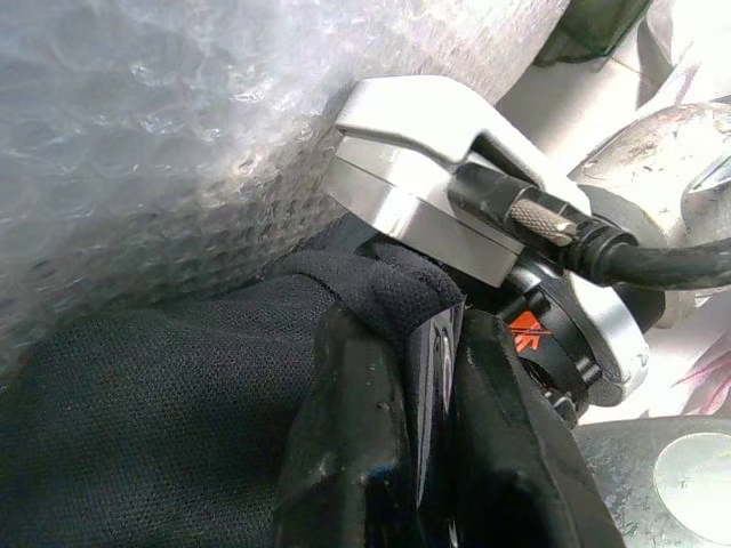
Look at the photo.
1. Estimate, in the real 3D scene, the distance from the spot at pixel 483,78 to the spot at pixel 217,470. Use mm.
151 mm
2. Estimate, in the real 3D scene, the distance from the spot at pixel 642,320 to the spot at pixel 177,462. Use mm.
118 mm
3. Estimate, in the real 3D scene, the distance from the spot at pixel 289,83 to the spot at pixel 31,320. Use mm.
67 mm
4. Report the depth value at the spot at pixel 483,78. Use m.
0.168 m
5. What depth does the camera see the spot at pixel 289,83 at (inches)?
3.5 in
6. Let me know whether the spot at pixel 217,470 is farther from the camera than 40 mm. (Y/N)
Y
